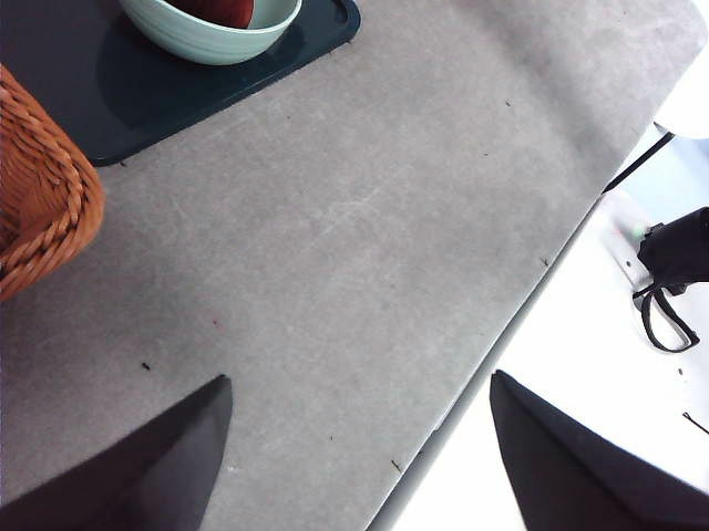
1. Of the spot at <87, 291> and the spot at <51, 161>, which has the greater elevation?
It's the spot at <51, 161>.
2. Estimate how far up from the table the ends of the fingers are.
I'd estimate 18.2 cm.
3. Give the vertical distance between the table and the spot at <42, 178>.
It's 4.9 cm up.
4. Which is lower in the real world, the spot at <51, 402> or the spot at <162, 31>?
It's the spot at <51, 402>.
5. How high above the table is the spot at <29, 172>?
Its height is 4.4 cm.
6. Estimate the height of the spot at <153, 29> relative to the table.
Its height is 4.6 cm.
